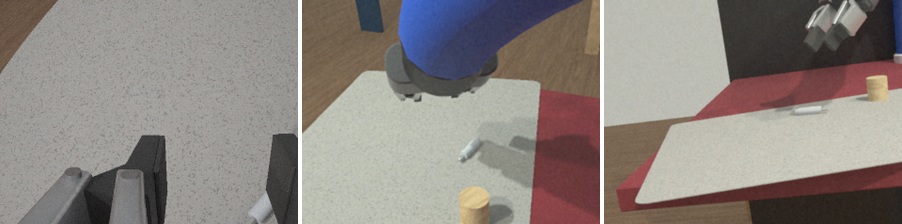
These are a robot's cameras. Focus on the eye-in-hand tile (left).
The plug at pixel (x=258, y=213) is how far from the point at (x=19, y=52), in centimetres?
around 26.1 centimetres
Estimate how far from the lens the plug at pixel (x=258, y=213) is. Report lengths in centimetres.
around 17.6 centimetres
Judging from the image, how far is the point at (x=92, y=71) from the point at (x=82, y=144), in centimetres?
around 6.6 centimetres
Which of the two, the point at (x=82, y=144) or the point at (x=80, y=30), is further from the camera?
the point at (x=80, y=30)
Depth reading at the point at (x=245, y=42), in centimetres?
around 24.8 centimetres
